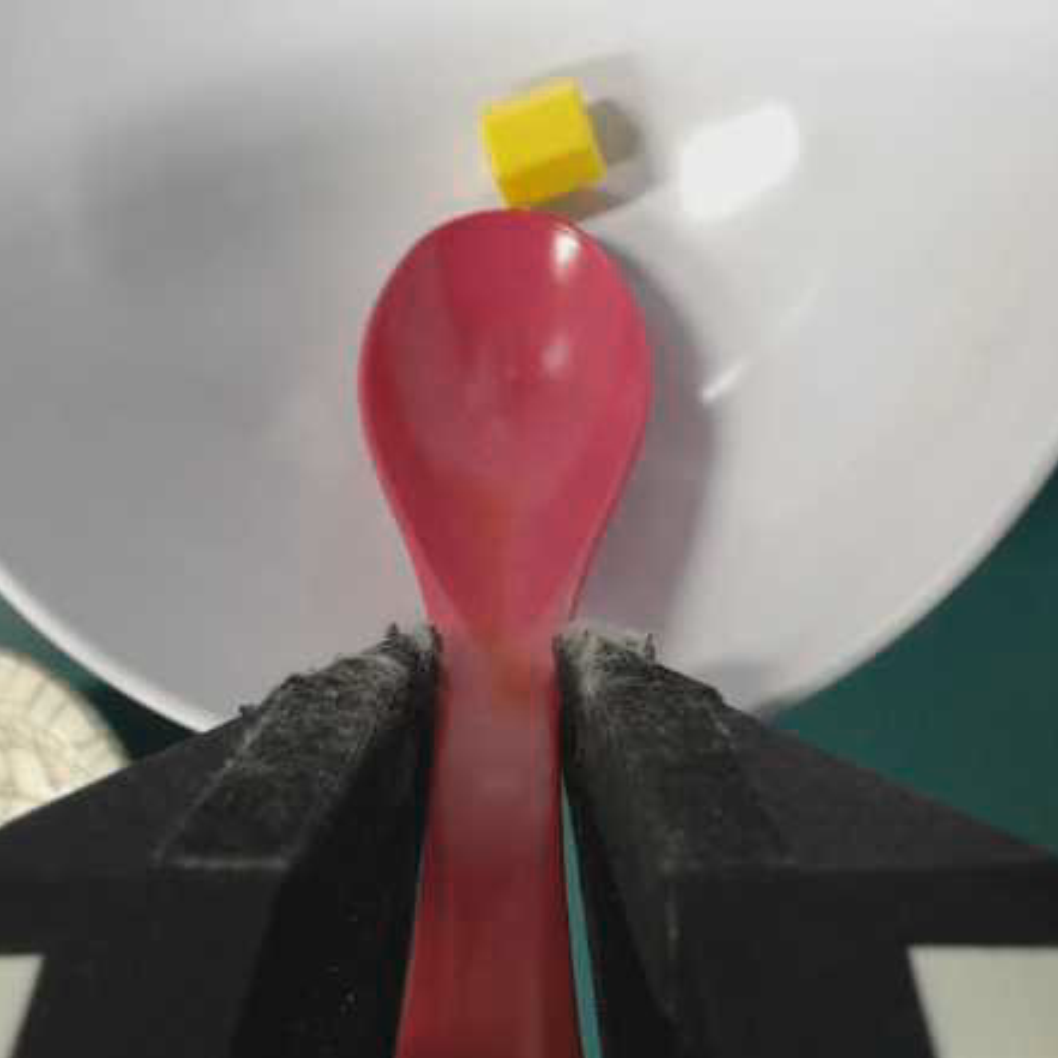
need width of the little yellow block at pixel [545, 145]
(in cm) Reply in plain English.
That'd be about 1.5 centimeters.
